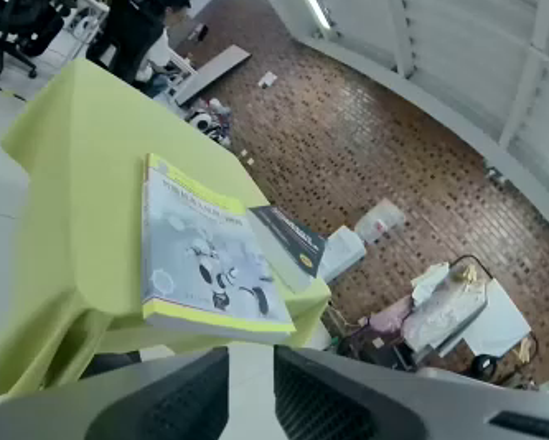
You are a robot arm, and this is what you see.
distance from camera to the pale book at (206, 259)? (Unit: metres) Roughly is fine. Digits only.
0.3

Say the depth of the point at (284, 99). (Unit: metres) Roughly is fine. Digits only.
3.9

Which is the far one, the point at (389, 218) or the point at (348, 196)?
point at (348, 196)

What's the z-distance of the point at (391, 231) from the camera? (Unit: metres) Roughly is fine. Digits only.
2.6

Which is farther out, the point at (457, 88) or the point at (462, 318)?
point at (457, 88)

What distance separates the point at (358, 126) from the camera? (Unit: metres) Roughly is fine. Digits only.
3.2

